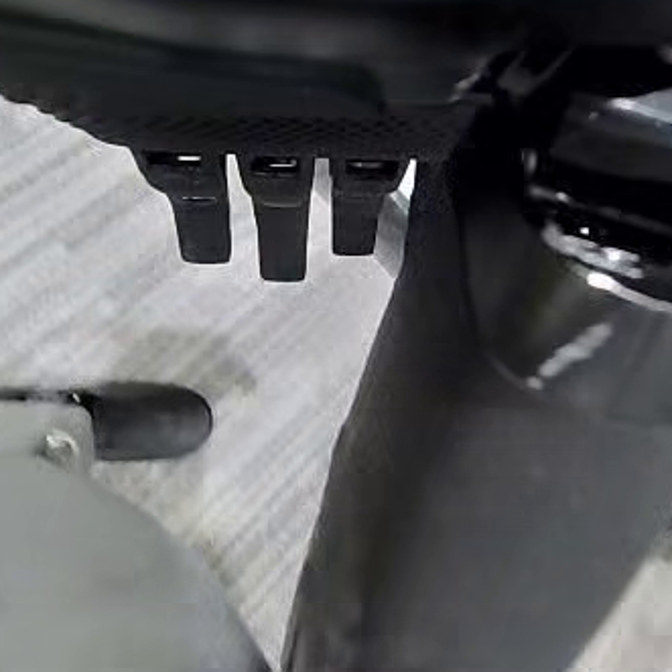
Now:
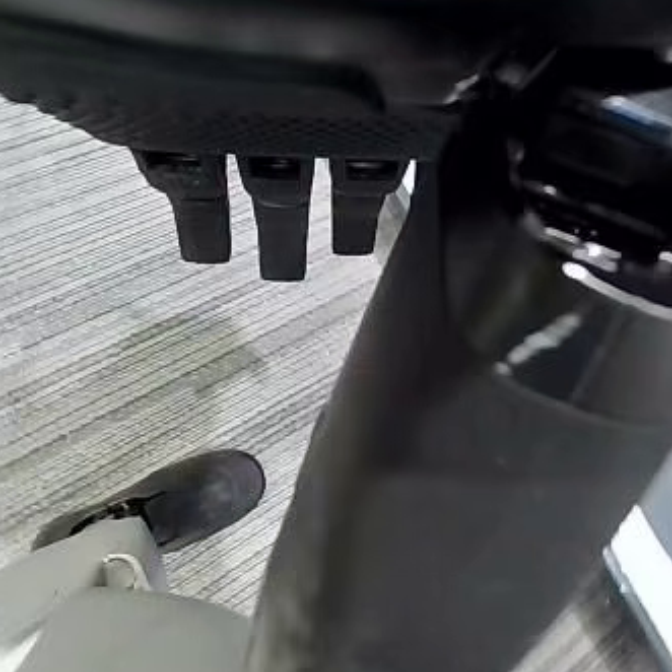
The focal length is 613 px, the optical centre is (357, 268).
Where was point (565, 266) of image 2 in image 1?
moved
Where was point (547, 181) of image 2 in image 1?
on the gripper
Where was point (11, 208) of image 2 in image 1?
out of view
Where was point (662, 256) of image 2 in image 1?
on the gripper
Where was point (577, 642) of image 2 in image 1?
hidden
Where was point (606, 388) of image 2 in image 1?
on the gripper
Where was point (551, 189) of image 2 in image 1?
on the gripper
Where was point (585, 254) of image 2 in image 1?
moved
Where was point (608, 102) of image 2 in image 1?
on the gripper
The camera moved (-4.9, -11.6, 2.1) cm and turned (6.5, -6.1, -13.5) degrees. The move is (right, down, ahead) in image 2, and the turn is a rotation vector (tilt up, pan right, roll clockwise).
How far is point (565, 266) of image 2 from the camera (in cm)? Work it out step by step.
Same point in image 1: it moved, so can't triangulate
Depth by eye ≈ 5.9 cm
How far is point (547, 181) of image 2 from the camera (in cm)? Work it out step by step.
Same point in image 1: it moves with the camera, so can't triangulate
Depth by eye ≈ 6.3 cm
